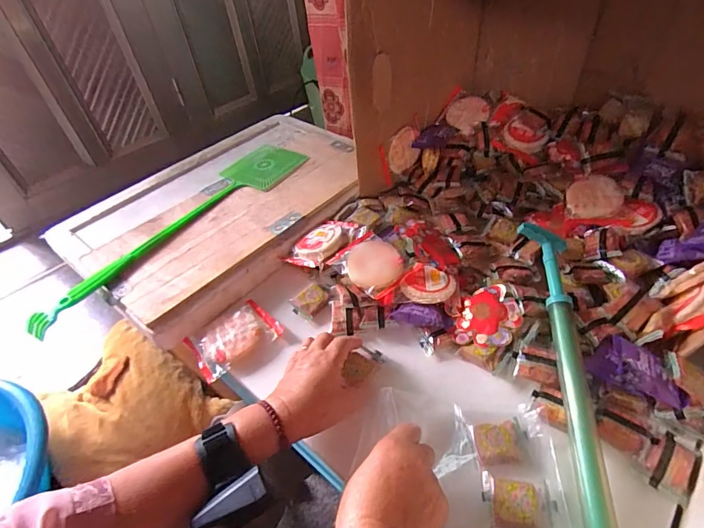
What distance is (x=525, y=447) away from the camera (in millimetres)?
431

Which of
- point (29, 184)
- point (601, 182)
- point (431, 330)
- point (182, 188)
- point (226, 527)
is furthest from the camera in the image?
point (29, 184)

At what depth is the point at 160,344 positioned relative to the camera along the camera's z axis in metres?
0.570

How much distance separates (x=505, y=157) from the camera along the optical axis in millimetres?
727

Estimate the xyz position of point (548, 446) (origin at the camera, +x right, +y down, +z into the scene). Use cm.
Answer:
(21.1, 19.5, 43.1)

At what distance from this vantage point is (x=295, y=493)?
0.812 m

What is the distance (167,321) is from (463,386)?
0.396 meters

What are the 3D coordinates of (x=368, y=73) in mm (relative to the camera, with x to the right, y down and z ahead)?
(28, -299, 649)

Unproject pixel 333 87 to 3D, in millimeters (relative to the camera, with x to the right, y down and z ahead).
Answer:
(-49, -488, 1151)

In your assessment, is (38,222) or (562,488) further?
(38,222)

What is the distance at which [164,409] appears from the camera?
61.4 centimetres

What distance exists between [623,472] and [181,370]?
0.595 meters

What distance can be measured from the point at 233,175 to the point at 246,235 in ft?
0.623

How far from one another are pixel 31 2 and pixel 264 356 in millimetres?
1696

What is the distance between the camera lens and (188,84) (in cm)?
184.8

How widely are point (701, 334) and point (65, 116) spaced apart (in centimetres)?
199.1

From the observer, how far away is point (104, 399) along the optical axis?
0.633 m

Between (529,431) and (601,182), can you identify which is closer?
(529,431)

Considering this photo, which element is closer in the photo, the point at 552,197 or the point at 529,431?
the point at 529,431

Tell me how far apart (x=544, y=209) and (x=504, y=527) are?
46.5cm

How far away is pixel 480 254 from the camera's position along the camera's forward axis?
24.58 inches

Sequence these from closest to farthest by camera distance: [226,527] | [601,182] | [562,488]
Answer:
[226,527], [562,488], [601,182]

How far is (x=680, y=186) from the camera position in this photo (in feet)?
1.840
